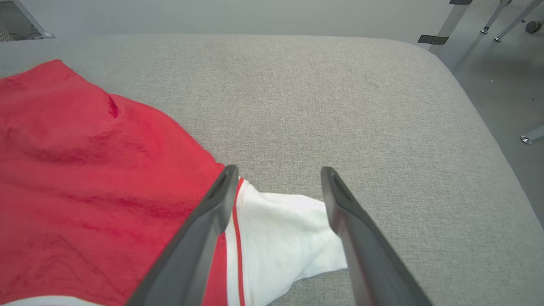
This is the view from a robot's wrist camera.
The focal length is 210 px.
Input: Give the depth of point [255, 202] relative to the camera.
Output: ~17.3 centimetres.
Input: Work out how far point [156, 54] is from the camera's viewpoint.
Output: ~32.8 centimetres.
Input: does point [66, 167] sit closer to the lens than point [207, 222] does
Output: Nope.
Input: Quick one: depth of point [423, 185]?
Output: ~20.9 centimetres.
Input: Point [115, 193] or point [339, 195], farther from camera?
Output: Point [115, 193].
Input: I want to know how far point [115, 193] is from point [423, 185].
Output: ~30.0 centimetres.
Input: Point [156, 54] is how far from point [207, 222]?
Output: ~35.1 centimetres.
